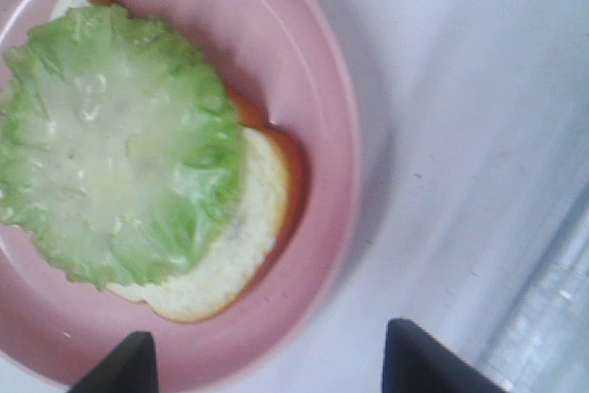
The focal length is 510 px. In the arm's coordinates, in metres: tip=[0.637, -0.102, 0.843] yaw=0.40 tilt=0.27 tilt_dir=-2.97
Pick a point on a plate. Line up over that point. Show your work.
Plate: pixel (274, 48)
Going straight down, the gripper lands at: (316, 237)
Offset right in the picture ≈ -0.022 m
Offset up in the picture ≈ 0.072 m
Picture right, in the arm's axes = (cos(yaw), sin(yaw)) = (cos(0.40), sin(0.40)) = (0.921, 0.389)
Picture up, in the arm's axes = (-sin(yaw), cos(yaw)) = (-0.389, 0.921)
Move = offset right * picture right + offset up * picture up = -0.022 * (0.921, 0.389) + 0.072 * (-0.389, 0.921) = (-0.048, 0.058) m
New position = tip + move = (0.637, -0.102) + (-0.048, 0.058) = (0.589, -0.044) m
Length of the move = sqrt((-0.048)^2 + 0.058^2) = 0.075 m
Already lined up (within 0.02 m)? 0.075 >= 0.02, so no
